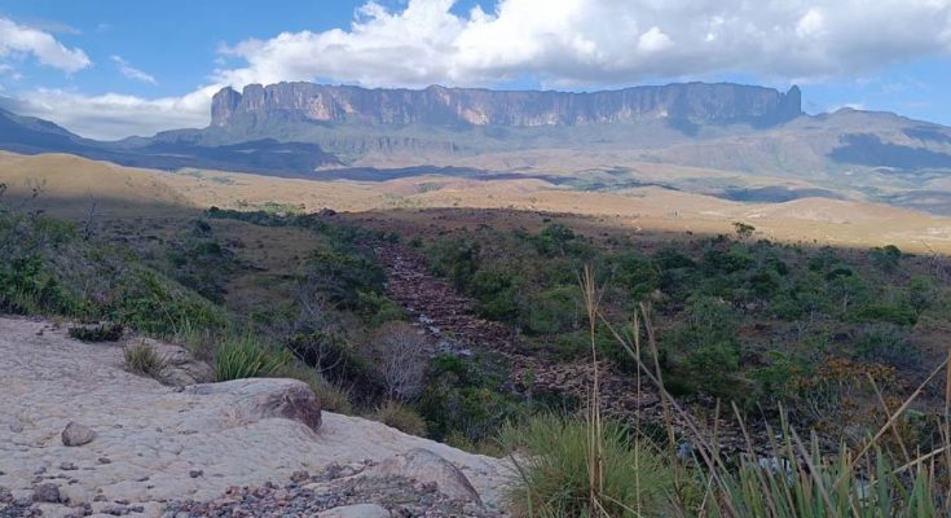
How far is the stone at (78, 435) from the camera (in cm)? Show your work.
Edges: (60, 434), (95, 434)
Real span ≈ 27.3 cm
Span in the image = 95 - 60 = 35 px
Focal length ≈ 730 px
Distance = focal length × real span / span in the image = 730 × 27.3 / 35 = 569.4 cm
